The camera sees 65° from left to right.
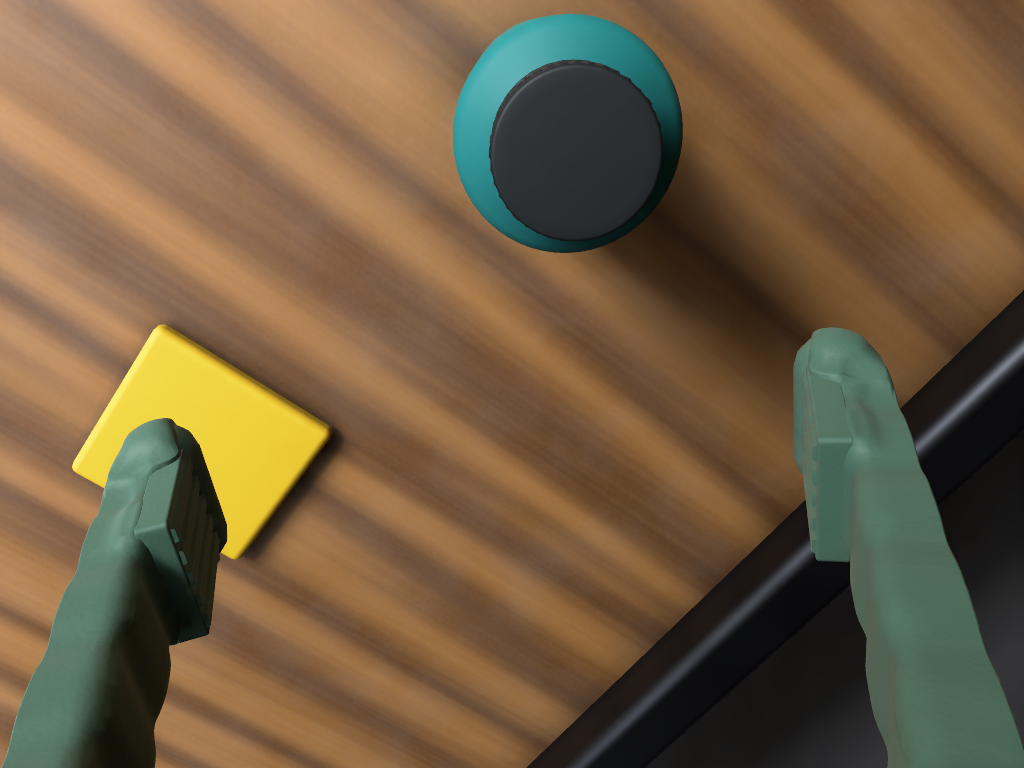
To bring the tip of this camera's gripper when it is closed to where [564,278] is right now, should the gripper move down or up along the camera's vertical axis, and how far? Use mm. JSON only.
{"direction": "up", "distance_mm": 58}

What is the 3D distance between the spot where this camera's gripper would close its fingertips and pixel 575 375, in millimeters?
198

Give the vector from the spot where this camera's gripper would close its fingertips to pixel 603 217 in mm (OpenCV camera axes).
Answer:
(27, -55, 33)

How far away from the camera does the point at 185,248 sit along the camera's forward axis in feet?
1.132

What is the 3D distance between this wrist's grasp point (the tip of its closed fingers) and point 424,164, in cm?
18.9

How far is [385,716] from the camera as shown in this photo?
455 mm

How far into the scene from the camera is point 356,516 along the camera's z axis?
0.401 meters

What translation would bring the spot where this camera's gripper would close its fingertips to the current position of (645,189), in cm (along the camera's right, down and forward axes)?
(3.7, -6.2, 3.0)

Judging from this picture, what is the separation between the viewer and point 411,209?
13.36 inches

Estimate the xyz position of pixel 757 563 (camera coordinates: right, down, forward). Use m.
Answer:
(0.122, 0.089, 0.402)

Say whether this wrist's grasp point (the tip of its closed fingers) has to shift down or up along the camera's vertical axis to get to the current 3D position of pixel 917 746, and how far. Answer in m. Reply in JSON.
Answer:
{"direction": "down", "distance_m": 0.025}

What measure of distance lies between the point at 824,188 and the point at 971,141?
0.198 feet

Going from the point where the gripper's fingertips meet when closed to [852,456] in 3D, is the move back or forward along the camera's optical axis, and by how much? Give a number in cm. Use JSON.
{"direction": "back", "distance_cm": 4.5}

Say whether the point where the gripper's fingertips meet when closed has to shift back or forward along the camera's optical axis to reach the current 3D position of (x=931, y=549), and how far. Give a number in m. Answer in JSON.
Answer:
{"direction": "back", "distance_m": 0.069}

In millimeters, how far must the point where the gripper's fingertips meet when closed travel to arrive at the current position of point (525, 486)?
222

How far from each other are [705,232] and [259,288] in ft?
0.637

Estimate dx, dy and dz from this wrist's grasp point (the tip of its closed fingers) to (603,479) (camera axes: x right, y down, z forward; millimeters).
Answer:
(48, 35, 217)

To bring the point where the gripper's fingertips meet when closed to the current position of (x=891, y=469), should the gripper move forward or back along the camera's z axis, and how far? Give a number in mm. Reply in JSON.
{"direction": "back", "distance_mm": 50}

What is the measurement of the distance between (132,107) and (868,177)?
0.300m

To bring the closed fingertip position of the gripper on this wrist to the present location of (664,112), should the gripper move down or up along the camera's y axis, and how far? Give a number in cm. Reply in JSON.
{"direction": "up", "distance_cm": 8.6}
